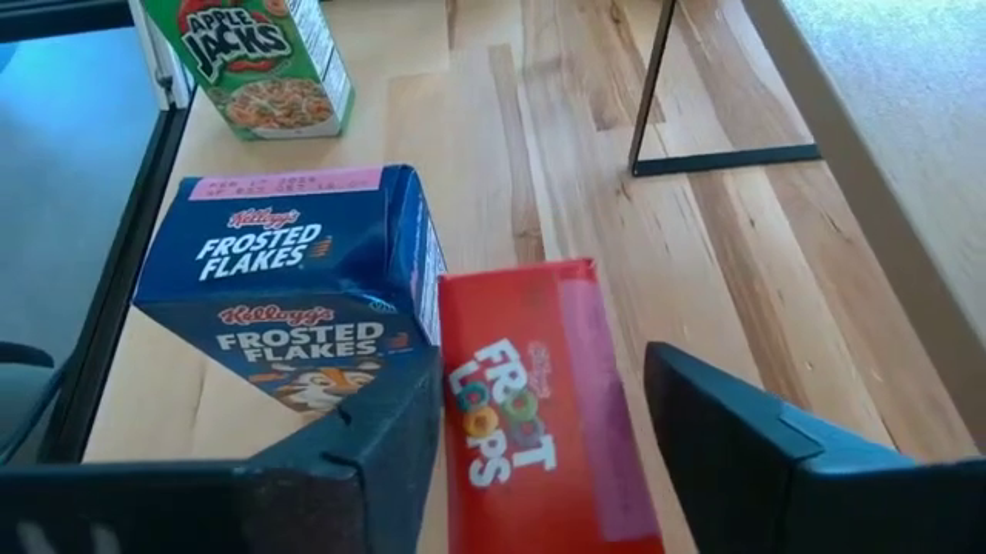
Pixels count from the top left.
**The gripper must shift which way to line up with the blue cereal box at pixel x=296, y=263, left or right?**
left

**What move in the gripper's own frame would carry the fingertips to the red cereal box at pixel x=549, y=494? Use metres. Count right and up and forward as positive.**
-0.002, -0.011, -0.027

**Along the approach direction, how far is the blue cereal box at pixel x=296, y=263 past the fingertips? Use metres.**
0.017

**quick one: wrist camera frame, up or down for the fingers to point at the blue cereal box at pixel x=296, y=263**
up

